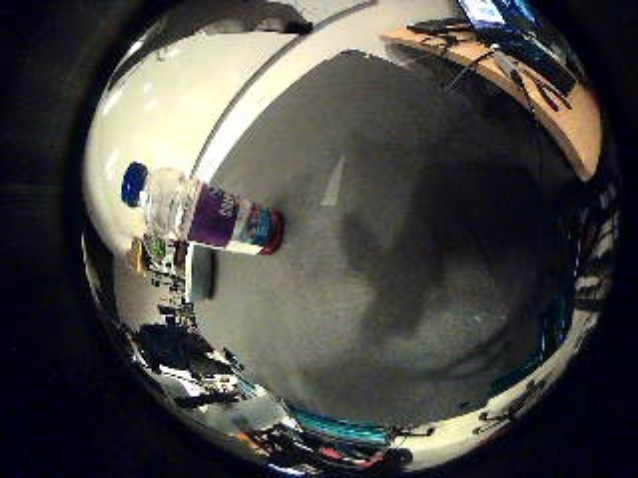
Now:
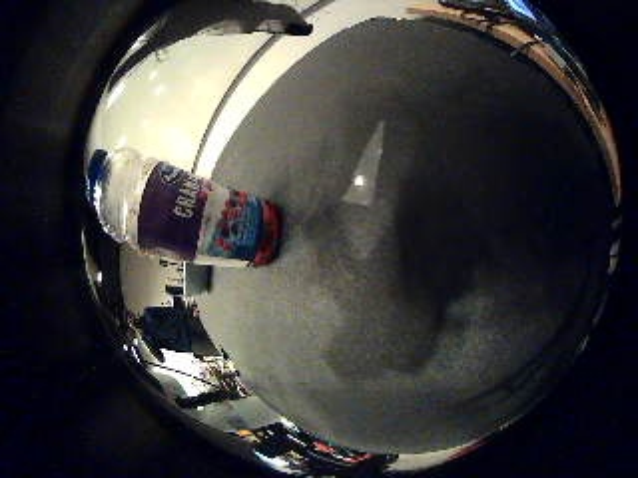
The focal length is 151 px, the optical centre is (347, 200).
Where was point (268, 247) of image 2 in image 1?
[274, 241]
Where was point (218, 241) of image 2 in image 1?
[245, 232]
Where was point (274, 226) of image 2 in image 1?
[278, 225]
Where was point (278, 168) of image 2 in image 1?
[277, 187]
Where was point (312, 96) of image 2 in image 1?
[300, 131]
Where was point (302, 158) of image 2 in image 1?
[295, 179]
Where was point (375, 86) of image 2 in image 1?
[343, 128]
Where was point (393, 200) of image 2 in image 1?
[348, 201]
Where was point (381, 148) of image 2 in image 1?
[343, 172]
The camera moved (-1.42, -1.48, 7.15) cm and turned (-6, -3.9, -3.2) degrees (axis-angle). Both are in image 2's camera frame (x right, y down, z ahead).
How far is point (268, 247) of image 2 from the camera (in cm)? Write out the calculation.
Same point in image 1: (274, 241)
Lens distortion: too large to triangulate
Depth by eye ≈ 11.6 cm
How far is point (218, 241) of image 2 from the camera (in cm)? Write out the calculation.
Same point in image 1: (245, 232)
Lens distortion: too large to triangulate
Depth by eye ≈ 7.9 cm
